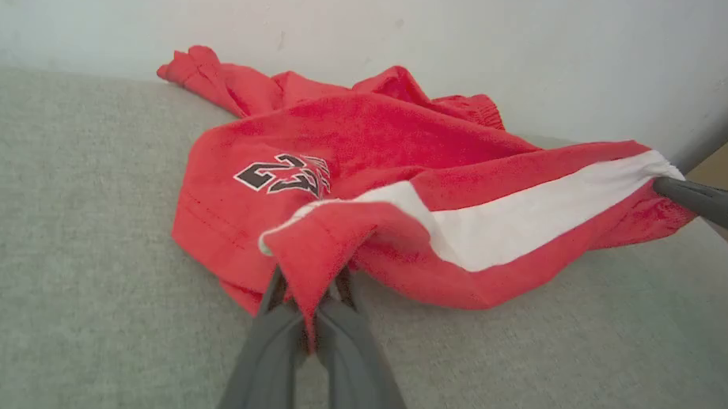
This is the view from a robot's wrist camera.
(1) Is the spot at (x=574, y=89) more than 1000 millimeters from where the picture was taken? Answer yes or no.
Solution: no
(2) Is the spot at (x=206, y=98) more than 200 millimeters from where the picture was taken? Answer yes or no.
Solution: yes
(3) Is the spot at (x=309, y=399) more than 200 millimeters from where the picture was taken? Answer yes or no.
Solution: no
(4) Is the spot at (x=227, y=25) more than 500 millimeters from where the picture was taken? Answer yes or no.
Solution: no
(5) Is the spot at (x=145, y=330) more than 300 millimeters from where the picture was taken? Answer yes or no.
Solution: no
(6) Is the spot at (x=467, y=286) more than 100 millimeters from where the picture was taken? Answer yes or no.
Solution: yes
